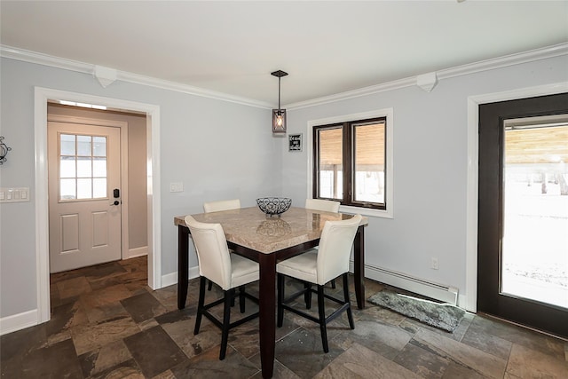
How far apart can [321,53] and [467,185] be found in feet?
5.98

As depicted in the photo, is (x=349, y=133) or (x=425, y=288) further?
(x=349, y=133)

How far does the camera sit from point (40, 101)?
2480mm

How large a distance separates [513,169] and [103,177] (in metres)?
4.84

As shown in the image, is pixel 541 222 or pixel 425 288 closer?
pixel 541 222

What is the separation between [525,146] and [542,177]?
290 millimetres

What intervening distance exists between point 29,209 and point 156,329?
58.9 inches

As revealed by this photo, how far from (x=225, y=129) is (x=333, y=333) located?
2736 millimetres

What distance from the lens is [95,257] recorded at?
13.4ft

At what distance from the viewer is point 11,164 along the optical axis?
93.4 inches

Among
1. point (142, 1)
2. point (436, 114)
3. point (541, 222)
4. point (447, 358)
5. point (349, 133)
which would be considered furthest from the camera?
point (349, 133)

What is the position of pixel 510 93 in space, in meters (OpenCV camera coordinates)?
(1.95, -0.82, 2.47)

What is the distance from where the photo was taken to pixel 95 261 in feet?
13.4

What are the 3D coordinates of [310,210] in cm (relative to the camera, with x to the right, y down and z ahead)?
(29, 23, 318)

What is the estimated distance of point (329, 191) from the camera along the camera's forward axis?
13.3ft

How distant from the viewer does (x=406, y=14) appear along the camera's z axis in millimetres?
1841

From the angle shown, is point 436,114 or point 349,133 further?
point 349,133

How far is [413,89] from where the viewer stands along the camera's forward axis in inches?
121

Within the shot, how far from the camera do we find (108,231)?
418 cm

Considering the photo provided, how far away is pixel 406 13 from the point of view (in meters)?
1.83

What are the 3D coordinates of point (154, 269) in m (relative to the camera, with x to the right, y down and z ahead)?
(-1.46, 0.90, 3.26)

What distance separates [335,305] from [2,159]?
3138 millimetres

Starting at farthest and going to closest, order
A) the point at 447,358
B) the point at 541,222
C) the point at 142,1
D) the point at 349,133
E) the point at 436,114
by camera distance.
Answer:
the point at 349,133 → the point at 436,114 → the point at 541,222 → the point at 447,358 → the point at 142,1
